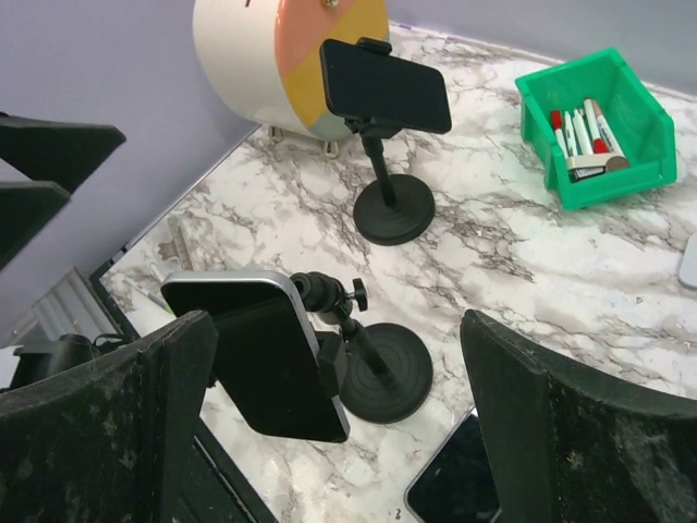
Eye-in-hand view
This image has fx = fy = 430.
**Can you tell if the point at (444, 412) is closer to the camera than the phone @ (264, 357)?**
no

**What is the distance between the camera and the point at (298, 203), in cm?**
65.4 cm

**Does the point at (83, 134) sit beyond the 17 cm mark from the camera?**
yes

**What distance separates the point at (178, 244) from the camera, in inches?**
26.6 in

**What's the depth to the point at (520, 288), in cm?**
48.5 cm

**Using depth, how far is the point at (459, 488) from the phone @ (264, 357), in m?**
0.278 m

